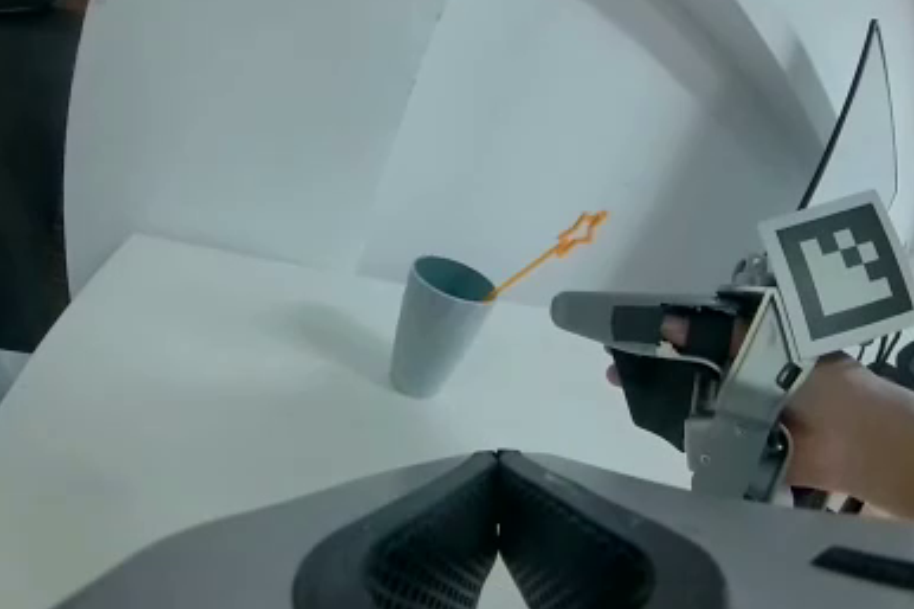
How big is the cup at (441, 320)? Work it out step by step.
Actual size: about 13.1 cm
Edge pixels: (423, 396), (457, 260)
Size in pixels = sqrt((457 - 423)^2 + (396 - 260)^2) = 140 px
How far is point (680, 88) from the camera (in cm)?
72.3
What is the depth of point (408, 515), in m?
0.064
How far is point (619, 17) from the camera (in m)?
0.592
